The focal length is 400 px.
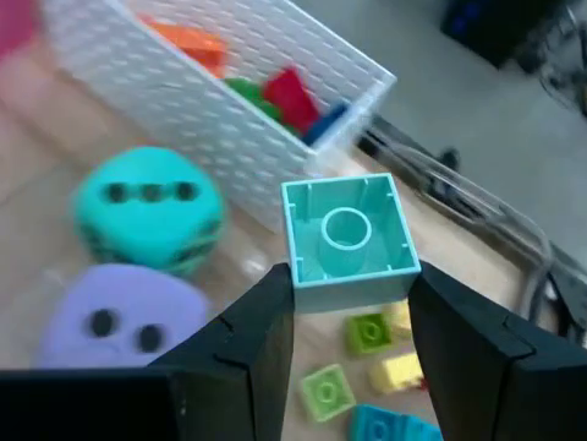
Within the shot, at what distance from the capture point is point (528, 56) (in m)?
2.36

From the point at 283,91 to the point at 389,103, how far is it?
1620mm

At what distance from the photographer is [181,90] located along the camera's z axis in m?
0.33

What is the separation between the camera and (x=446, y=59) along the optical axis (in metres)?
2.26

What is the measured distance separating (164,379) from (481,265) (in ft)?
1.50

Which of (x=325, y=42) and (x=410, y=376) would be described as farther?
(x=325, y=42)

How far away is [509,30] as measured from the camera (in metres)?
2.17

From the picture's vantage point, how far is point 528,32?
6.968 ft

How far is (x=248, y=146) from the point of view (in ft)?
1.05

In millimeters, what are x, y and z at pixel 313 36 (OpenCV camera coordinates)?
(20, -178, 385)

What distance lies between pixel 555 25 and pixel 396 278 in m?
3.07

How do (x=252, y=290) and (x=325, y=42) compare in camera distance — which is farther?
(x=325, y=42)

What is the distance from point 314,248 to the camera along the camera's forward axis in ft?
0.35

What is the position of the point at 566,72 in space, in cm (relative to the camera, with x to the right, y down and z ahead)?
(175.7, -94.8, 243.2)

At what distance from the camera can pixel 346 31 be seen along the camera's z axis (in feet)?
7.02

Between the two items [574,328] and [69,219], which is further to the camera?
[574,328]

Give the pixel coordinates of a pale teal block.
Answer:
(347,243)

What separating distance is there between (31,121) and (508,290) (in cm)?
50.9
